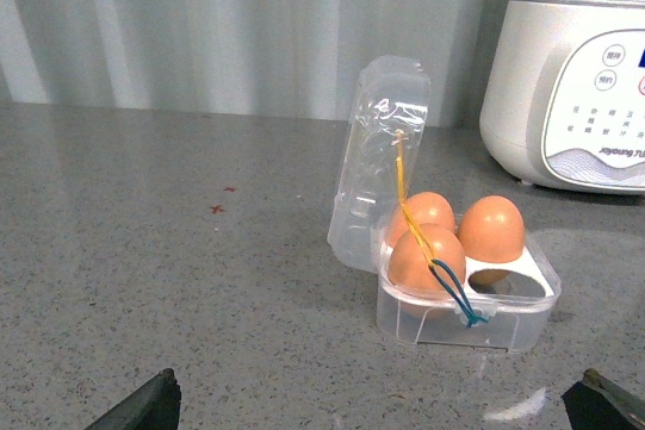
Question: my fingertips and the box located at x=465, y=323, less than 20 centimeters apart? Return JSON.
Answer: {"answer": true}

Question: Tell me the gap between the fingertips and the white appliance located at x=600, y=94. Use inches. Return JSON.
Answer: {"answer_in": 16.7}

